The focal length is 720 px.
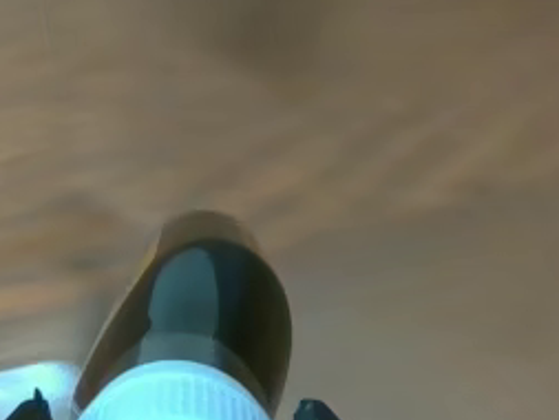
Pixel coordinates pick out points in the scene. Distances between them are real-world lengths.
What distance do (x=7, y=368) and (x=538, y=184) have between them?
0.269 m

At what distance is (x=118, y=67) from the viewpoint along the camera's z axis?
349 mm

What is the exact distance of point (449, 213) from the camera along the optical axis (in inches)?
13.80

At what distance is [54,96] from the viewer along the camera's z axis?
348 mm

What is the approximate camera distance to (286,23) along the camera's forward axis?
0.352 meters

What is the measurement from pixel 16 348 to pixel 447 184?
22.3 cm

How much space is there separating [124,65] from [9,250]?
0.109 m

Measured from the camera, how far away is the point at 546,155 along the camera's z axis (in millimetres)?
352

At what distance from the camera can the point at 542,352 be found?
34.9 cm

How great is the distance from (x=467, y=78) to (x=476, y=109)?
0.050 ft

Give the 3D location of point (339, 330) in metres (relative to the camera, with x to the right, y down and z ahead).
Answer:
(0.026, 0.057, 0.348)

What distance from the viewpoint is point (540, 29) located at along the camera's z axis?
0.354 metres

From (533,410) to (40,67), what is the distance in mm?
285

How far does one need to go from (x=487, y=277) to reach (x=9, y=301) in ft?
0.752

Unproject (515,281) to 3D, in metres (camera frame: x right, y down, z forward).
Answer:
(0.107, 0.033, 0.350)

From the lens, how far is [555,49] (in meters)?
0.354

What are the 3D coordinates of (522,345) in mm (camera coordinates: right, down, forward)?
(109, 62, 349)

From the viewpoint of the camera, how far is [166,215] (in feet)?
1.140
